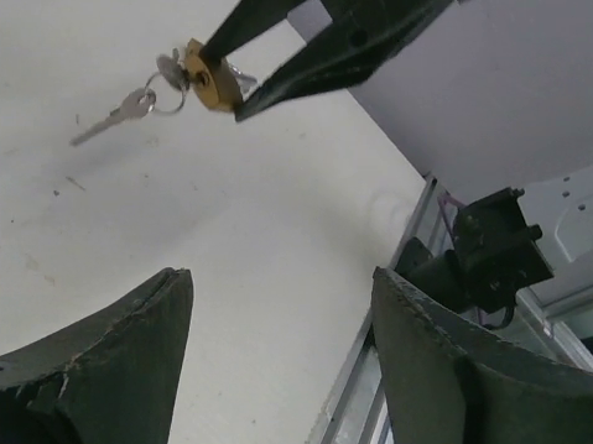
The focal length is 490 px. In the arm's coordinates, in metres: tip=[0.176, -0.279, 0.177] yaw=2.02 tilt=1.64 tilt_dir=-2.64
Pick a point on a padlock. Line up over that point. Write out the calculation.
Padlock: at (207, 83)
Spot straight below the gripper: (78, 432)
Gap right in the picture ~ -0.027 m, after correcting for the viewing angle (in raw pixels, the point is right of the landing spot)
Gap up in the picture ~ 0.124 m
Picture right, in the arm's axes = (cos(yaw), sin(yaw)) = (cos(2.02), sin(2.02)) = (-0.434, 0.901)
Picture up, in the arm's axes = (-sin(yaw), cos(yaw)) = (-0.901, -0.434)
Move = gap right * picture right + gap up * picture up = -0.027 * (-0.434, 0.901) + 0.124 * (-0.901, -0.434) = (-0.100, -0.078) m
Target = tip + move = (0.176, -0.279) + (-0.100, -0.078) = (0.076, -0.357) m
Length of the move = sqrt((-0.100)**2 + (-0.078)**2) = 0.127 m
Already lined up (within 0.02 m)? 0.127 >= 0.02, so no
